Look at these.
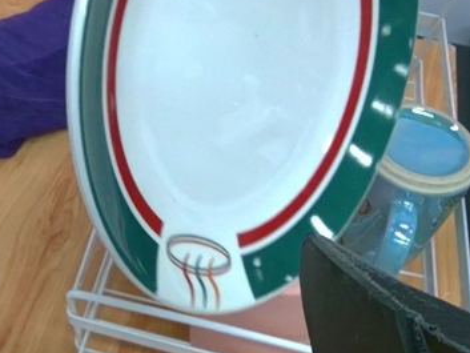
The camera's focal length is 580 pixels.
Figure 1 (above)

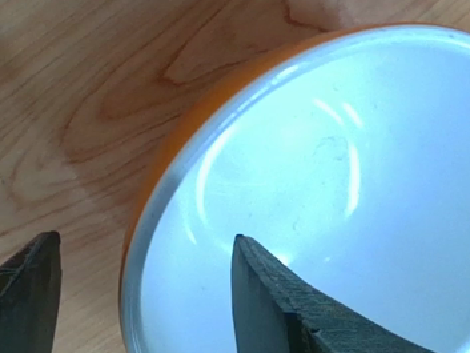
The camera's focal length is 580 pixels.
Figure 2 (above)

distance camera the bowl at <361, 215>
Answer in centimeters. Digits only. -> 19.2
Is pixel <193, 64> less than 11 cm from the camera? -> No
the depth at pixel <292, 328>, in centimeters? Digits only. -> 8.9
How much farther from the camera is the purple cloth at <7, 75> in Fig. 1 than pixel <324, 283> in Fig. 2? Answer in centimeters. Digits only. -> 40.3
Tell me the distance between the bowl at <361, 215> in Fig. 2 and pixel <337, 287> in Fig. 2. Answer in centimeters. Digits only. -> 2.4
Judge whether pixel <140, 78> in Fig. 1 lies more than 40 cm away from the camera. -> No
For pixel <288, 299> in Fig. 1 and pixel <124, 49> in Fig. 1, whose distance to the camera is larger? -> pixel <288, 299> in Fig. 1
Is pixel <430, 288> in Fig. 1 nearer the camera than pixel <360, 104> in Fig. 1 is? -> No
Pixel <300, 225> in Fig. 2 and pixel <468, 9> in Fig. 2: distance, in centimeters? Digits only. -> 8.7
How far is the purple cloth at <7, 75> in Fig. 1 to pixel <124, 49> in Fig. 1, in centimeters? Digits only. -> 46.3
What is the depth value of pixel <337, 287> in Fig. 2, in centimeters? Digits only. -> 19.0
